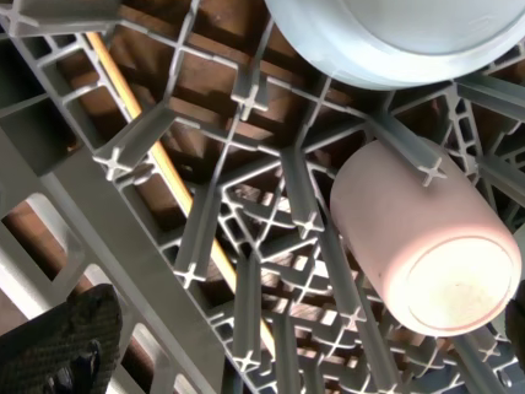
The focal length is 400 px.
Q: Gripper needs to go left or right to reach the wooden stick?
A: Left.
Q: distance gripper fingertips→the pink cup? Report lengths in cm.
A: 7.2 cm.
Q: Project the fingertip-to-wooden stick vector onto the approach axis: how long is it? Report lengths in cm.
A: 12.9 cm.
